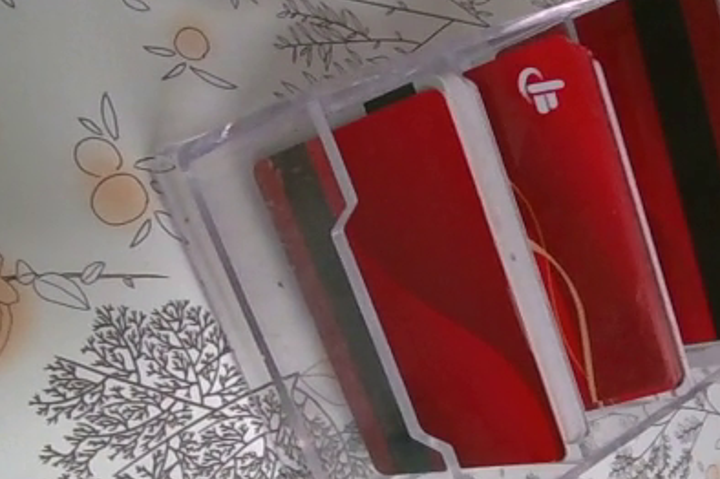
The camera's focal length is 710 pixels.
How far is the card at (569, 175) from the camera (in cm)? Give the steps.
Real size ≈ 8.7 cm
Edges: (523, 44), (647, 395)
Size in pixels = √((647 − 523)² + (395 − 44)²) = 372 px
Depth = focal length × real size / size in pixels = 710 × 8.7 / 372 = 16.6 cm
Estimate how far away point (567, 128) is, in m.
0.158
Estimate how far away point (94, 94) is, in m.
0.156
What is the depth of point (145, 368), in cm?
16.1
